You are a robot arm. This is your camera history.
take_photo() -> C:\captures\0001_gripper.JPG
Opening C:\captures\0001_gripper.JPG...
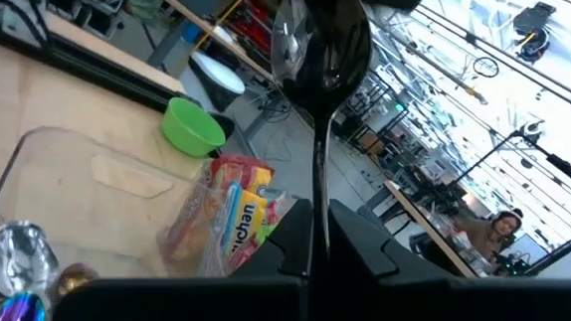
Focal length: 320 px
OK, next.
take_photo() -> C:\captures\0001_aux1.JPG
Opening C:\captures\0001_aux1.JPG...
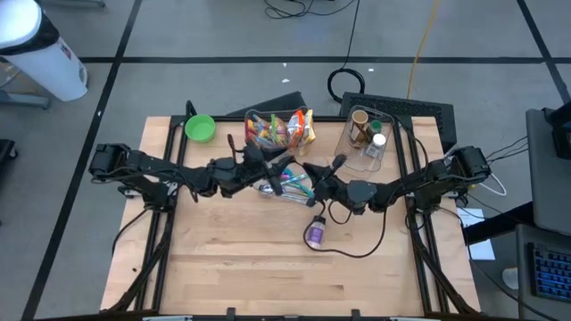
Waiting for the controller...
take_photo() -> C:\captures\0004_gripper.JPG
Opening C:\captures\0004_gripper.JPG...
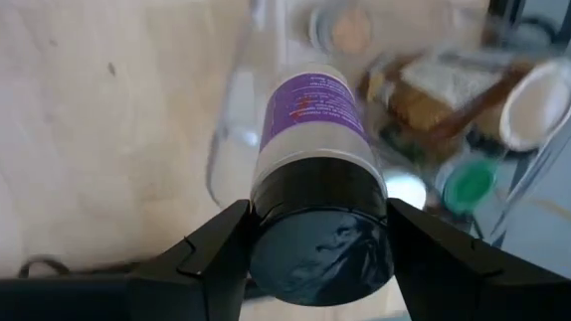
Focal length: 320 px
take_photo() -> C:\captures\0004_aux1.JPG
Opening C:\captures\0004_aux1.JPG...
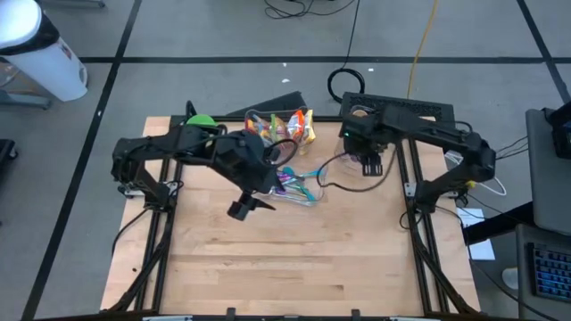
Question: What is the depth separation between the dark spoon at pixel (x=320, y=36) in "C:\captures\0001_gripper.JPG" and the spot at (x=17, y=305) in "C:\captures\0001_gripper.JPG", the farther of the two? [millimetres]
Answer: 110

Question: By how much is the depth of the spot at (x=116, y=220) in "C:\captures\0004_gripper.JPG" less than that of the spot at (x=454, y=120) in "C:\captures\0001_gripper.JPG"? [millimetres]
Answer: 3621

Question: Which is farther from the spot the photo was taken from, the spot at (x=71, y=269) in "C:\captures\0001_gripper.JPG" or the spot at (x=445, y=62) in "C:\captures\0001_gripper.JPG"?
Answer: spot at (x=445, y=62) in "C:\captures\0001_gripper.JPG"

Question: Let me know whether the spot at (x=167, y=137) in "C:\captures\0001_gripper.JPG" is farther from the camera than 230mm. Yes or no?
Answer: Yes.

